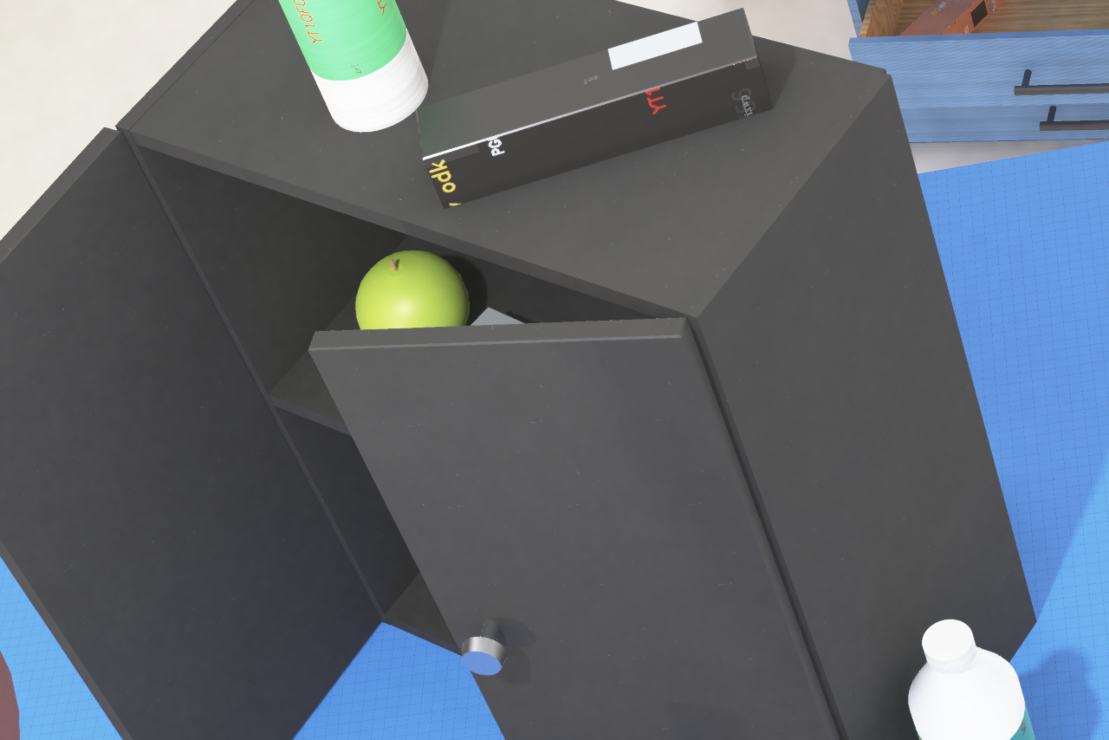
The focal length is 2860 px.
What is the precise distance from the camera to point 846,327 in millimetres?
1589

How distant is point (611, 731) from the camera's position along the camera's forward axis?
1757 mm

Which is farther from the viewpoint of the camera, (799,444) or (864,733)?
(864,733)

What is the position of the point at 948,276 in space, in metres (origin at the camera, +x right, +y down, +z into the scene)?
(0.294, -0.069, 2.130)

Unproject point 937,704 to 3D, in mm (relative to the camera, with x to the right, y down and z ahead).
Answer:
(228, 199, 1696)

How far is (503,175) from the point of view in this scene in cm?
156.9

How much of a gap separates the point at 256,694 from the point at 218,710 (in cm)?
3.8

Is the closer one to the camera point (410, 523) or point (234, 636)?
point (410, 523)

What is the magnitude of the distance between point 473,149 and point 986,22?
6.217 feet

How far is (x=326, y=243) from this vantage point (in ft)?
6.17

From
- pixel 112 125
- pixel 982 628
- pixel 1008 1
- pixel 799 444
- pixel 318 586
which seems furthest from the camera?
pixel 112 125

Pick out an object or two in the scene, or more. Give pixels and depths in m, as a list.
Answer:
- box (593, 108): 1.544 m

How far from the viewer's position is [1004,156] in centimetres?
337.3

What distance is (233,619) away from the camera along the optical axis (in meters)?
1.92

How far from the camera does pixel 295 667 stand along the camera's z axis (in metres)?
1.99

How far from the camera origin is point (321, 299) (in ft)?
6.21

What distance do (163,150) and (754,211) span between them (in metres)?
0.39

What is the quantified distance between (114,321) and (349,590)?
1.130 feet
